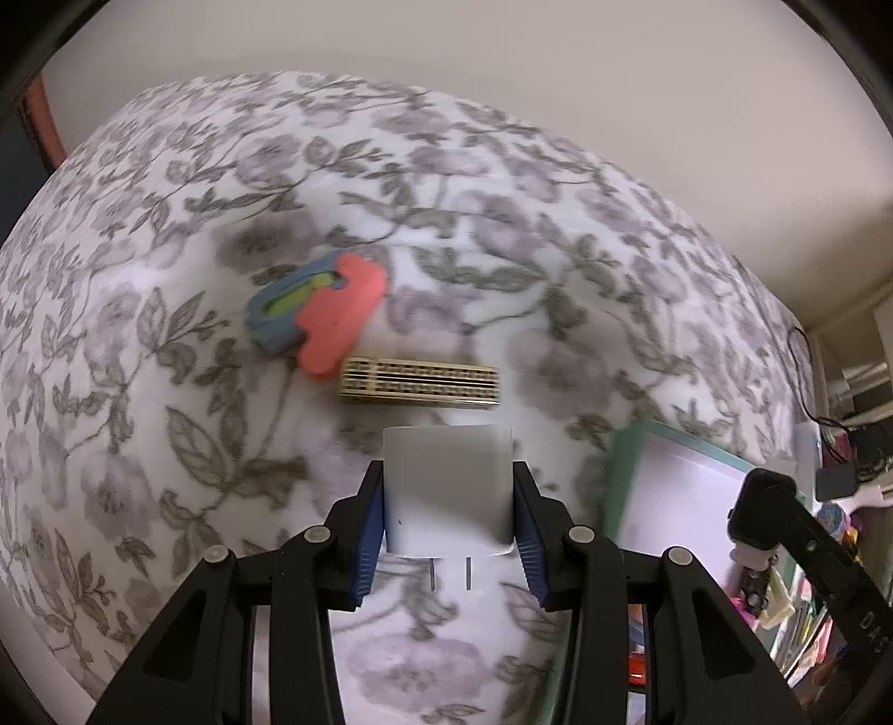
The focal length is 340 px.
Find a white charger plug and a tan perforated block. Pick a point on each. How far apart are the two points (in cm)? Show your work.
White charger plug: at (446, 479), depth ≈ 10.1 cm
Tan perforated block: at (419, 384), depth ≈ 16.9 cm
Offset in the image plane ≈ 3.1 cm
Depth offset = 16.9 − 10.1 = 6.8 cm
Straight-line distance = √(offset in the image plane² + depth offset²) = √(3.1² + 6.8²) = 7.5 cm
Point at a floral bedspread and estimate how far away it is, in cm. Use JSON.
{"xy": [167, 390], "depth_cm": 15.3}
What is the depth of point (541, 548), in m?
0.076
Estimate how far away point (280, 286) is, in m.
0.169
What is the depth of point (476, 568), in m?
0.160
